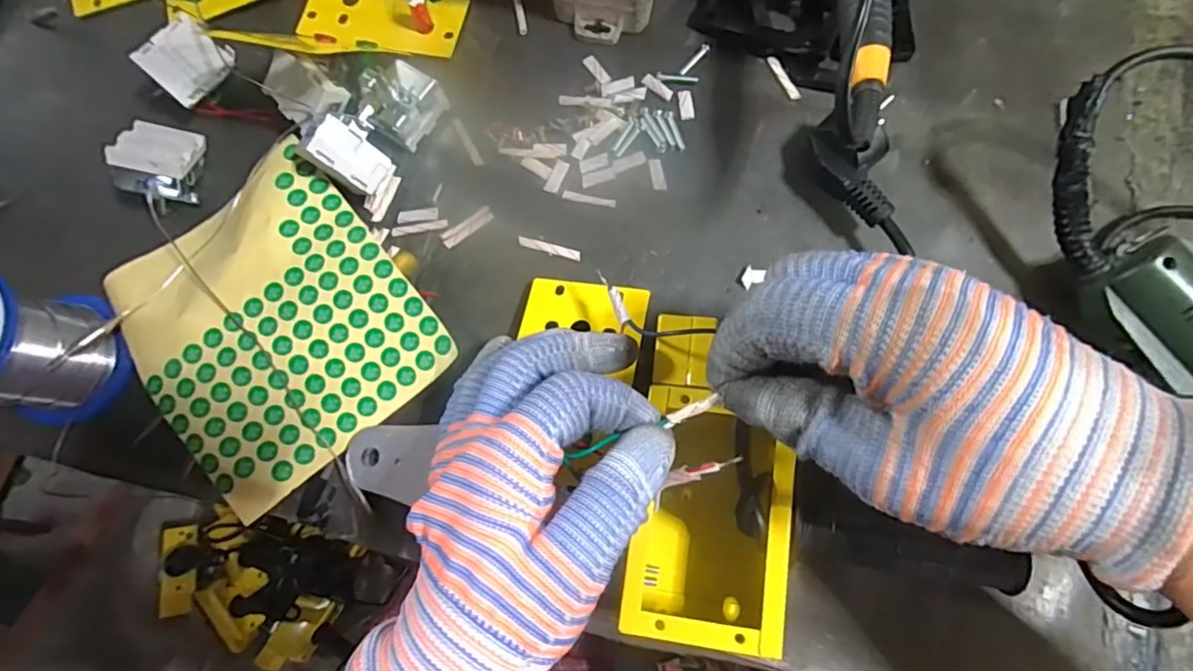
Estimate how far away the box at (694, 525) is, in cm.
24.5
